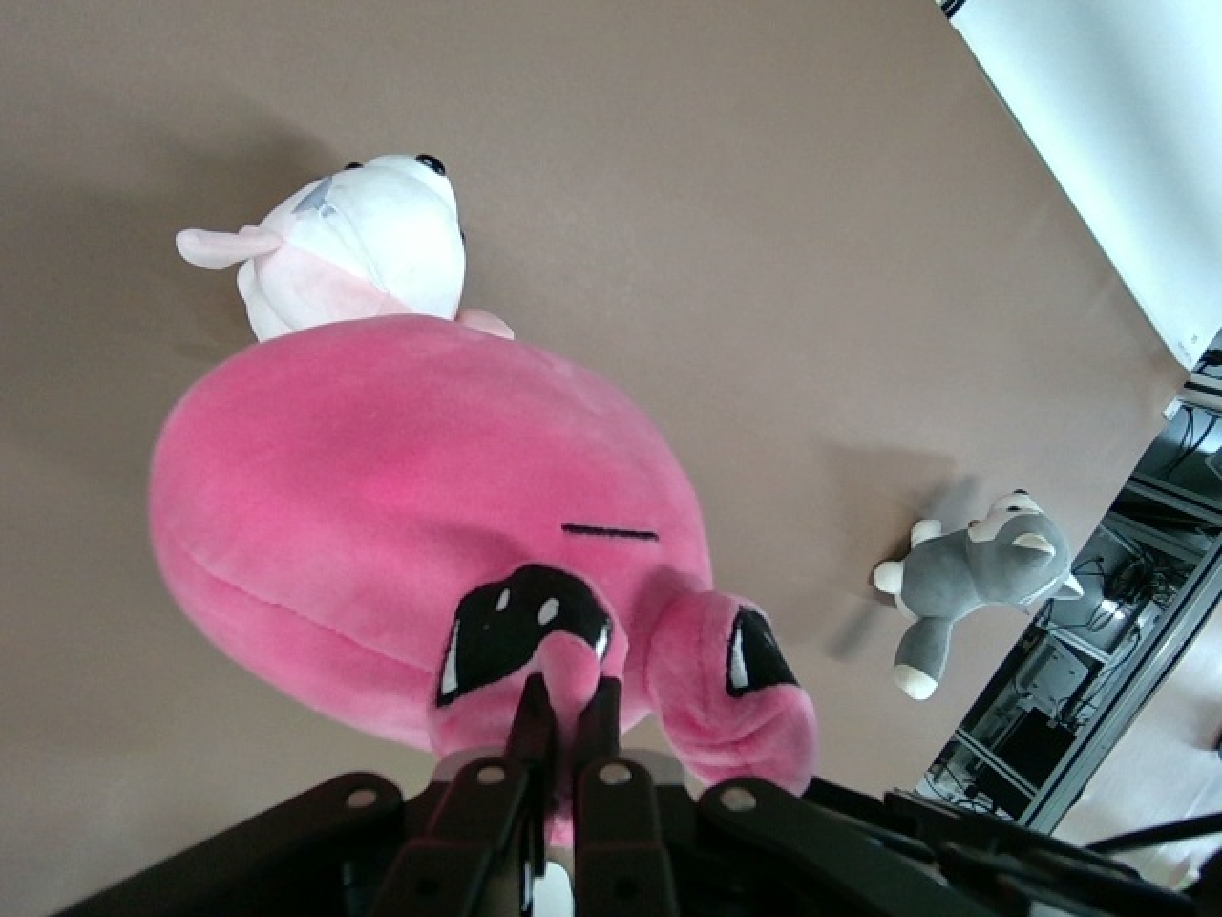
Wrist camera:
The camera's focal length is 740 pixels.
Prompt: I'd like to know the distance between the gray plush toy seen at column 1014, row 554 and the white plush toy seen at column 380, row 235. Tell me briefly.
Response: My estimate is 76.1cm.

